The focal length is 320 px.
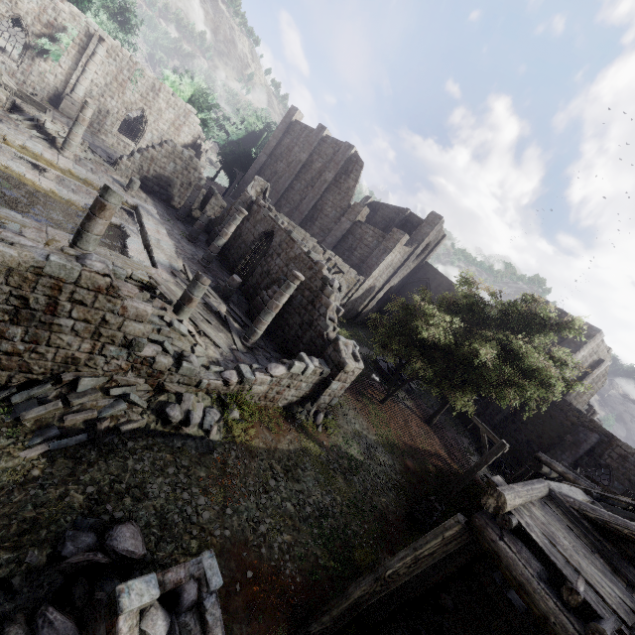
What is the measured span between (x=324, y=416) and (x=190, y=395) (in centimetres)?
688

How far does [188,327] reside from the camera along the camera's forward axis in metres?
11.1

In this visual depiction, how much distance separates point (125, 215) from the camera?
17500 mm

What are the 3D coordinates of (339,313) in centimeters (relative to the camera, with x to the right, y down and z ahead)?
(107, -21, 1524)

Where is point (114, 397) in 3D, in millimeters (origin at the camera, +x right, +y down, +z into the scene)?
(-5212, 2052, 8156)

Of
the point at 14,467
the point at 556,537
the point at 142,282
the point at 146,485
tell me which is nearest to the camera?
the point at 556,537

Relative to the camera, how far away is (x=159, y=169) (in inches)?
904

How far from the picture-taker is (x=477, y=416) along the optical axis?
2967 centimetres

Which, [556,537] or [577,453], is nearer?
[556,537]

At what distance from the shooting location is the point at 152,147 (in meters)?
22.1

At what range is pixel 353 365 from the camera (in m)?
13.4

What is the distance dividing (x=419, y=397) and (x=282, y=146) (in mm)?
30425

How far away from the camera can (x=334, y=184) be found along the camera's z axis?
3225 centimetres

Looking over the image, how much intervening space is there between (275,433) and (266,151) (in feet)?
113

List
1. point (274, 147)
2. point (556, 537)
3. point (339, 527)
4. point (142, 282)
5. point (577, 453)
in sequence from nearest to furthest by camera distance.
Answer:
point (556, 537) < point (339, 527) < point (142, 282) < point (577, 453) < point (274, 147)

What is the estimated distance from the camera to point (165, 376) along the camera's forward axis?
29.8ft

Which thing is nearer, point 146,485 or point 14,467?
point 14,467

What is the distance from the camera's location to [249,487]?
29.8ft

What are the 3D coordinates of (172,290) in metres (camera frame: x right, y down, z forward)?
(-5.83, -1.10, 12.74)

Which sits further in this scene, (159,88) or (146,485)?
(159,88)

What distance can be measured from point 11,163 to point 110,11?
100 feet

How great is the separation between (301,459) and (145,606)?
7.64 metres

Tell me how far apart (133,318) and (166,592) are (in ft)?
18.0
